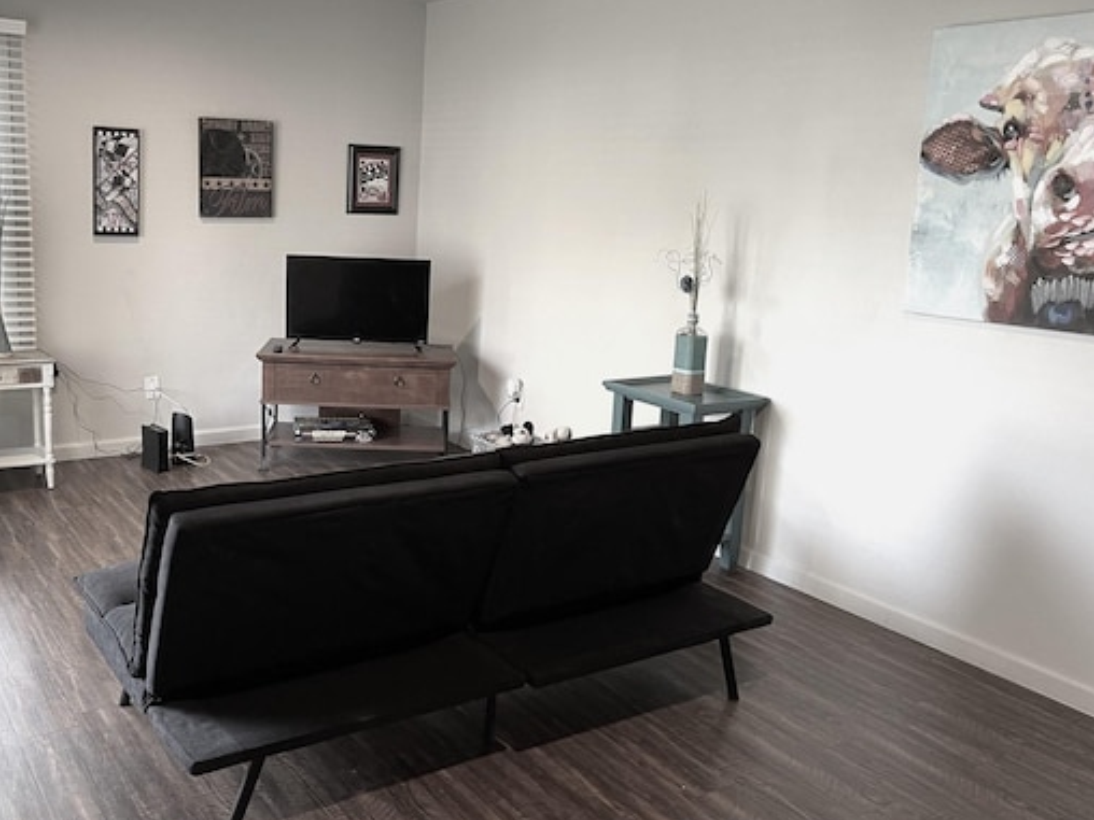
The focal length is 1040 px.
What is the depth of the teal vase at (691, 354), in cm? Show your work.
Endpoints: (694, 312), (686, 396)
Real span ≈ 33.3 cm
Apparent span = √((694 − 686)² + (396 − 312)²) = 84 px
Distance = focal length × real span ÷ apparent span = 1040 × 33.3 ÷ 84 = 412.3 cm
